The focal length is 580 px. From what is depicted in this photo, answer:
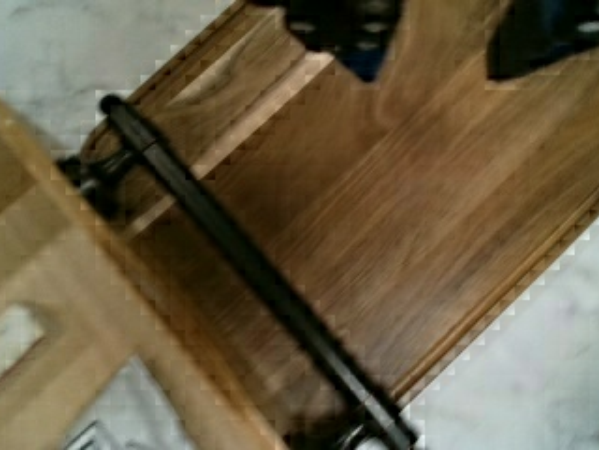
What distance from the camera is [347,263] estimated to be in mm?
424

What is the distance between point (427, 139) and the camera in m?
0.44

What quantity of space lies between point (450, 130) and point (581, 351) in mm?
187

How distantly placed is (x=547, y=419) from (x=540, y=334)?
0.06 metres

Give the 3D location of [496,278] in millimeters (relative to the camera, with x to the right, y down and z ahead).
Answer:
(142, 38, 412)

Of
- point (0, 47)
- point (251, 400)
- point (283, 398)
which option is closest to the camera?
point (251, 400)

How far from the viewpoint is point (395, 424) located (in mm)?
332

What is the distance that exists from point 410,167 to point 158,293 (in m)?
0.21

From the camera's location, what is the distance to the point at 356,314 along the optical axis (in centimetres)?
41.6

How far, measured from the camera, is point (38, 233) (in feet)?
1.42

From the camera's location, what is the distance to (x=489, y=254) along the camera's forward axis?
0.42 metres

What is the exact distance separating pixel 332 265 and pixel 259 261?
3.26 inches

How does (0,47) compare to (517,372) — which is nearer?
(517,372)

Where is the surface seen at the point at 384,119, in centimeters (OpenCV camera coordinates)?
(6.6, -8.2, 44.2)

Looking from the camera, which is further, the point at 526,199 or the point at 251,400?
the point at 526,199

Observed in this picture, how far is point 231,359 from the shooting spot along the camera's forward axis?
1.311 ft

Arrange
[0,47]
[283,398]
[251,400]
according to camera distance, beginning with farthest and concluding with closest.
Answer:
[0,47]
[283,398]
[251,400]

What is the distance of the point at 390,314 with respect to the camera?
41.4 cm

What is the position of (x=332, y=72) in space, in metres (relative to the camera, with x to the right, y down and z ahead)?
(0.026, -0.120, 0.451)

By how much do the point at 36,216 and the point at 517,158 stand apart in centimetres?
35.9

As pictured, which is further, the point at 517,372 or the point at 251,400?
the point at 517,372

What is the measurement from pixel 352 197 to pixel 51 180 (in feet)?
0.67

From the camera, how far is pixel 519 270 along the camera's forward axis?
412mm
